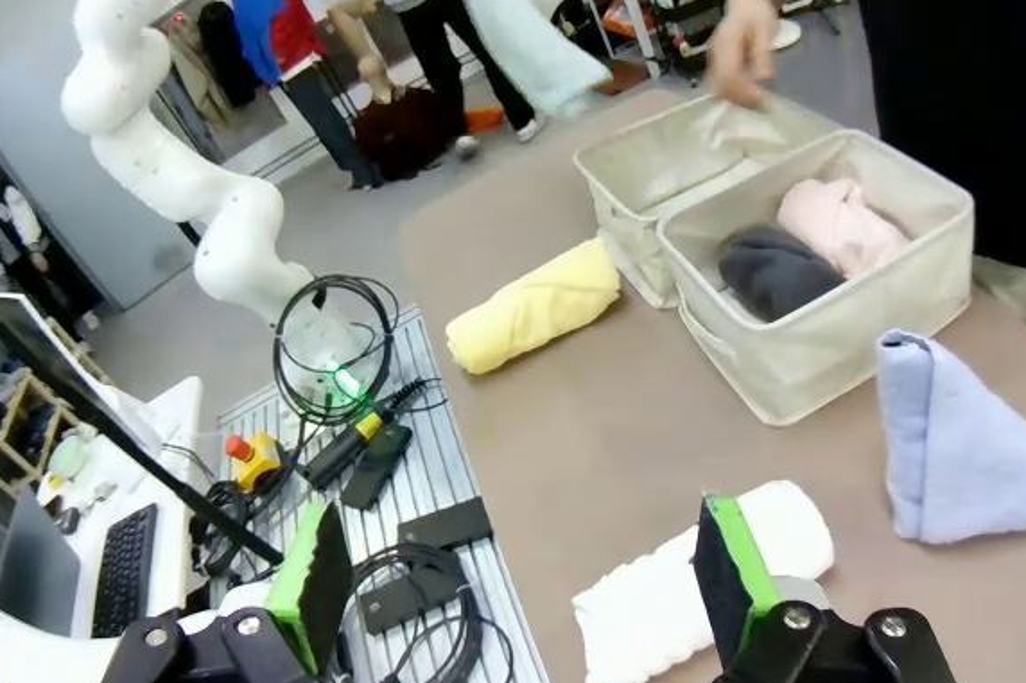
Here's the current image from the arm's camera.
[INFO] width (the yellow towel): 8.3cm
[INFO] the yellow towel actual length: 22.0cm
[INFO] the yellow towel observed depth: 77.5cm
